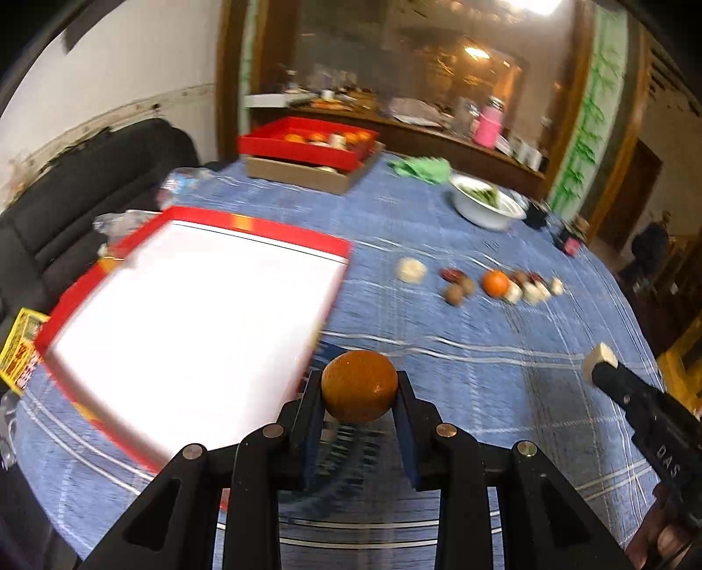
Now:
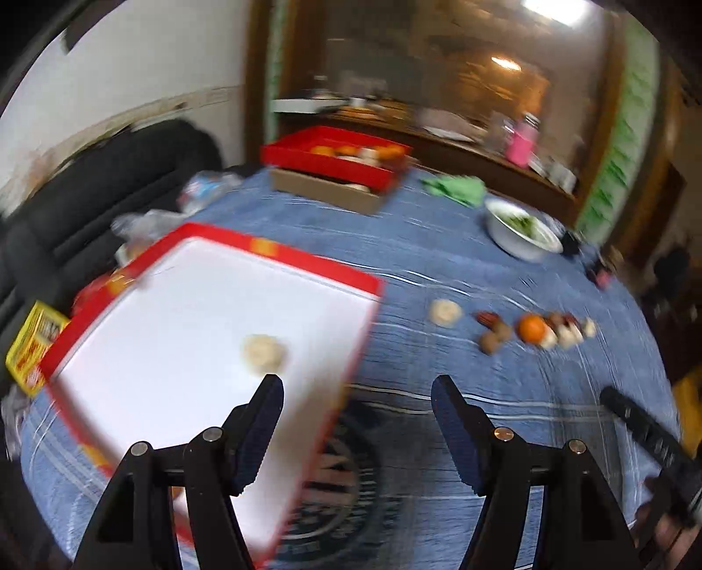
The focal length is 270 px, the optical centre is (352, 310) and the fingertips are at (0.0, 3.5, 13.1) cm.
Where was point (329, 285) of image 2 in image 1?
[302, 251]
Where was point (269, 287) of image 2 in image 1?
[246, 257]
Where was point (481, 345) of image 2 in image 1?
[446, 298]
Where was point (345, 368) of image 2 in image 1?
[317, 318]
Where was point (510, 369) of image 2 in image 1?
[476, 318]
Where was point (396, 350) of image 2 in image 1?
[366, 303]
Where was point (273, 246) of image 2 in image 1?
[250, 221]
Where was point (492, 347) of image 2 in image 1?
[457, 300]
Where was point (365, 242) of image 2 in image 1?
[336, 217]
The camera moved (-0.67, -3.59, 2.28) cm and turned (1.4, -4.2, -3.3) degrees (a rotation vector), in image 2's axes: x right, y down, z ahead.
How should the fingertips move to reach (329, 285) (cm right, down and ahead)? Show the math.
Same point in image 1: (302, 251)
Lens distortion: too large to triangulate
Depth ~ 28.0 cm
Right of the camera = (x - centre x) * depth / focal length = (329 - 352) * 28.0 / 270 = -2.4 cm
Down from the camera = (y - centre y) * depth / focal length = (285 - 310) * 28.0 / 270 = -2.6 cm
Offset = (right, down, depth) - fingertips = (-2.4, -2.6, 28.0) - (0.0, 3.5, 13.1) = (-2.4, -6.1, 14.9) cm
Between the fingers? no
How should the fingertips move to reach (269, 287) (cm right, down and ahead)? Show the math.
Same point in image 1: (246, 257)
Lens distortion: too large to triangulate
Depth ~ 26.5 cm
Right of the camera ~ -8.5 cm
Down from the camera ~ -2.3 cm
Offset = (right, down, depth) - fingertips = (-8.5, -2.3, 26.5) - (0.0, 3.5, 13.1) = (-8.5, -5.8, 13.4) cm
Between the fingers? no
